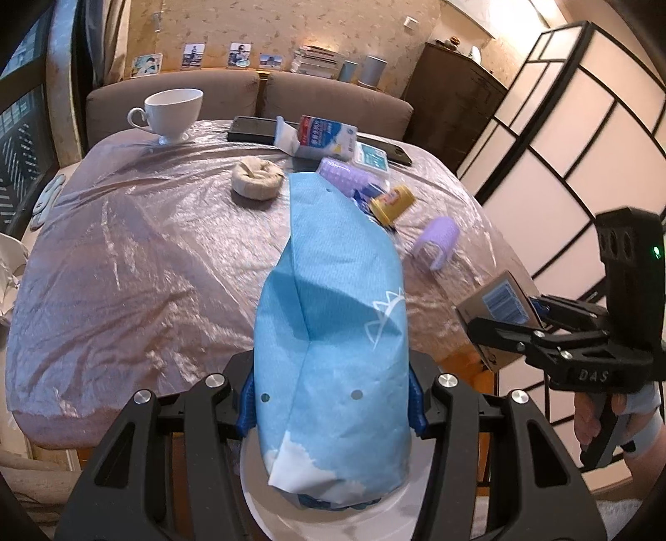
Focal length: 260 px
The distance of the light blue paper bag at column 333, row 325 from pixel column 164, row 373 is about 0.132 m.
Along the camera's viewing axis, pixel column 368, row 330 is 0.077 m out.
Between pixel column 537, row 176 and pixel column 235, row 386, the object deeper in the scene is pixel column 537, row 176.
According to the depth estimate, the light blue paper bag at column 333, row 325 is 0.080 m from the camera.
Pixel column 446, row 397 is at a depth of 0.070 m.
